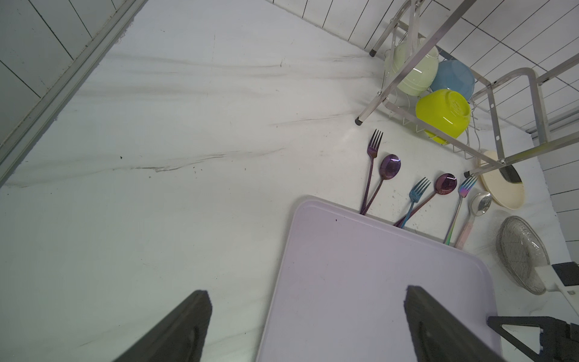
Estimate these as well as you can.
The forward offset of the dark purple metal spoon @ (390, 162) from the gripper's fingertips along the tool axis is 30.9 centimeters.
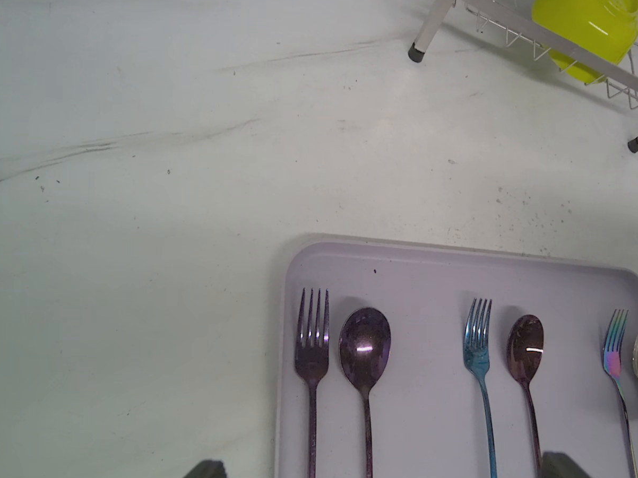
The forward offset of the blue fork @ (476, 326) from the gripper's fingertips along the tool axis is 18.5 centimeters.
